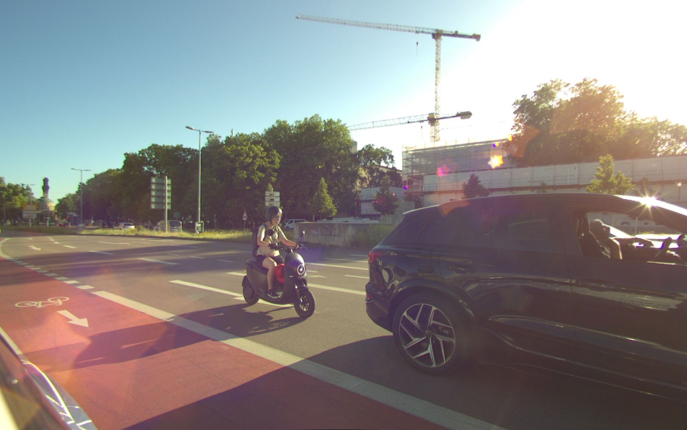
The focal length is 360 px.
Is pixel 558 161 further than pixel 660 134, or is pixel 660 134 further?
pixel 660 134

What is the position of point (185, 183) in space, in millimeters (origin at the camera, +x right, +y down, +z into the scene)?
(-31597, -6144, 74006)

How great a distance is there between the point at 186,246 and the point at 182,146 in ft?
215

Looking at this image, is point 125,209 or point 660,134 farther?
point 125,209

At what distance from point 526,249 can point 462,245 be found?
1.71ft

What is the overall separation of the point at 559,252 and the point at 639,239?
1.68m

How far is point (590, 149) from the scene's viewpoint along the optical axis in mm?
48418

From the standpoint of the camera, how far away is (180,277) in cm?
927

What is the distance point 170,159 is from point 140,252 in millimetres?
65342

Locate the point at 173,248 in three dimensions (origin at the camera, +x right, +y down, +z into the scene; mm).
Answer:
(-8969, 1816, 19479)

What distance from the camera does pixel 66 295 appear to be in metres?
7.18

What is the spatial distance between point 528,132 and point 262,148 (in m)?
45.9

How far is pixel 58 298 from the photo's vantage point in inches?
273

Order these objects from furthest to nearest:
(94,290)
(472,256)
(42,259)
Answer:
(42,259) → (94,290) → (472,256)

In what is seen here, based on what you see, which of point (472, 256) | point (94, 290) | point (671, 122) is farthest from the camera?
point (671, 122)

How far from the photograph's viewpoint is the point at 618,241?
3.28 m

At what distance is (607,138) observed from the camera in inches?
1986

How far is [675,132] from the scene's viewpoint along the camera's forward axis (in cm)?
5240

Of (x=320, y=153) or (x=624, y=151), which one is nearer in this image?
(x=624, y=151)

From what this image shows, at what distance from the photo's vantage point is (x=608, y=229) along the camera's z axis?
3.37 m

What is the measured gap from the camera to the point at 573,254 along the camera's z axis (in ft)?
8.85

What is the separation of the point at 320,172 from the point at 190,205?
2939cm

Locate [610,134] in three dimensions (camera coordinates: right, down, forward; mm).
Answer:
(39013, -11089, 51178)
